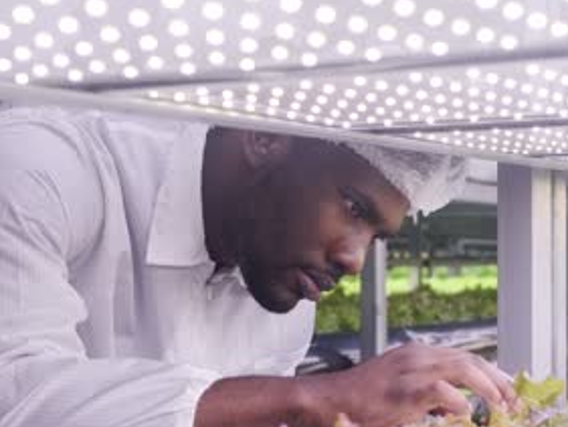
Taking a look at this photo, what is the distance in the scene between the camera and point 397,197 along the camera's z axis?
2551mm

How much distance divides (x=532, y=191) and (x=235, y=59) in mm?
2489

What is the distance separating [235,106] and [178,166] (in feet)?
1.98

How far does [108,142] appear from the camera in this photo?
2.64m

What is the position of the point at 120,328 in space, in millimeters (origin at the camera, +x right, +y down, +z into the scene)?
(-354, 251, 2662)

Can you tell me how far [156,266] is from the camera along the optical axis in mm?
2614

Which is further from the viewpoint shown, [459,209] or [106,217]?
[459,209]

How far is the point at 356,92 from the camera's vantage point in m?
1.94

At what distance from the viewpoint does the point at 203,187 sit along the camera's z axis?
2647 mm

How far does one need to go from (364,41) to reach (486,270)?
33.2 ft

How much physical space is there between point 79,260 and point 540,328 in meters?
2.04

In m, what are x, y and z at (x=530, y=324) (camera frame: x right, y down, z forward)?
(0.83, 0.37, 4.02)

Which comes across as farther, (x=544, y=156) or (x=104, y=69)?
(x=544, y=156)

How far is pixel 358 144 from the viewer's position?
2534 mm

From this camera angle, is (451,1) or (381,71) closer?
(451,1)

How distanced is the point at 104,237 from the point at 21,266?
456 mm

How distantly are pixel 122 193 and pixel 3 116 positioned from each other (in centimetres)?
28

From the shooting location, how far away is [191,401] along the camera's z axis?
1858mm

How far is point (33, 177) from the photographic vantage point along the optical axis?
87.3 inches

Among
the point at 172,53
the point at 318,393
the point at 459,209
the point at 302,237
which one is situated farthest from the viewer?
the point at 459,209

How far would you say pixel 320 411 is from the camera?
6.37 feet

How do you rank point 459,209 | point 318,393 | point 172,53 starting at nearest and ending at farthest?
point 172,53 → point 318,393 → point 459,209

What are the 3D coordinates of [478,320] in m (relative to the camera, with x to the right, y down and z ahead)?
(1.16, 0.64, 7.16)
